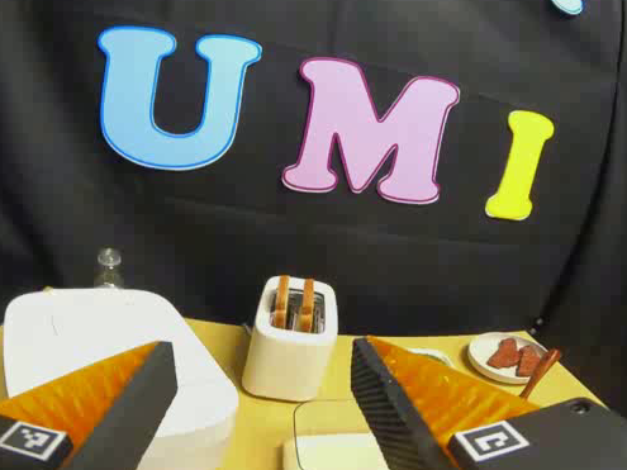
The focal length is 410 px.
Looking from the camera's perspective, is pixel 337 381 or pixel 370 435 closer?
pixel 370 435

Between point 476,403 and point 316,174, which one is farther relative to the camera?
point 316,174

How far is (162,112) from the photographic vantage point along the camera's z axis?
0.708 m

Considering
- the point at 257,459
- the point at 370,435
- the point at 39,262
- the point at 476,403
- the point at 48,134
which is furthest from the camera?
the point at 39,262

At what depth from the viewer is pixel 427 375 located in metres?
0.124

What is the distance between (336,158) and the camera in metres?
0.789

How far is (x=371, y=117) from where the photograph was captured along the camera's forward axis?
2.525 feet

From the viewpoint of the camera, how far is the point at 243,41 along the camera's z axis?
685 millimetres

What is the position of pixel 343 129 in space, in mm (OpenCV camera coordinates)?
(63, -232, 772)

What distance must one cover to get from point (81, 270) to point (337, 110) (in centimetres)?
66.2

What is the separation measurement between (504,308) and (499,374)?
0.965 feet

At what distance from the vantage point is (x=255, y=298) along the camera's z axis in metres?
0.862

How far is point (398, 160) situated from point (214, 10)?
1.656ft

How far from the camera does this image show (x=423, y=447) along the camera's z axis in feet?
0.275

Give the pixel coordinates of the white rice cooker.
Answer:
[96,330]

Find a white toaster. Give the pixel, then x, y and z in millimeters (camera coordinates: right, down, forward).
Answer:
[293, 343], at (-24, 176, 555)

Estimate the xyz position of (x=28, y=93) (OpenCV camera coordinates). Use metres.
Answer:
(-0.568, -0.300, 0.613)

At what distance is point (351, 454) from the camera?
49.3 centimetres

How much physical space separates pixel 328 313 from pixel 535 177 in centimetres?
59.9
